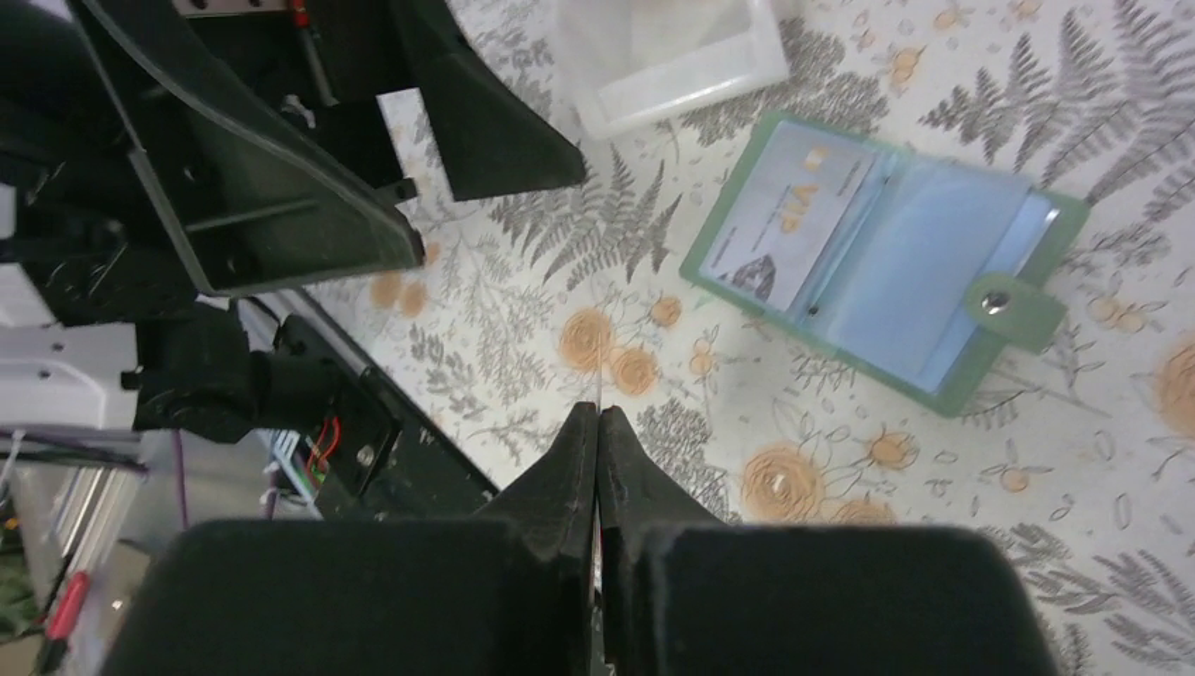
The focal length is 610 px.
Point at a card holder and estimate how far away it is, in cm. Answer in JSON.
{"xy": [919, 296], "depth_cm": 26.4}
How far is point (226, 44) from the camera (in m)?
0.210
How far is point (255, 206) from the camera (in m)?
0.189
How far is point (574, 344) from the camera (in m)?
0.386
